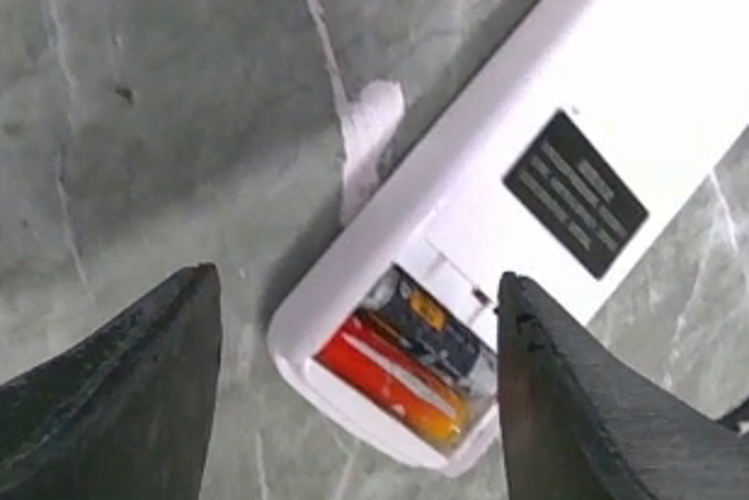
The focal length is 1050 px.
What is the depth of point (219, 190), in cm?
17.6
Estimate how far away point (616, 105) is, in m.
0.193
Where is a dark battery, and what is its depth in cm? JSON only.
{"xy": [406, 309], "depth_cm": 18.7}
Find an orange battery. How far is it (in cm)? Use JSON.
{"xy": [362, 355], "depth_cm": 18.6}
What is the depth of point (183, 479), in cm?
12.4
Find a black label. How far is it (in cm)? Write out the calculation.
Position in the image: (563, 180)
Opposite edges: (547, 226), (607, 166)
Size in pixels = √((607 − 547)² + (226 − 166)²) = 85 px
Physical size ≈ 1.6 cm
Distance = focal length × physical size / size in pixels = 1050 × 1.6 / 85 = 19.8 cm
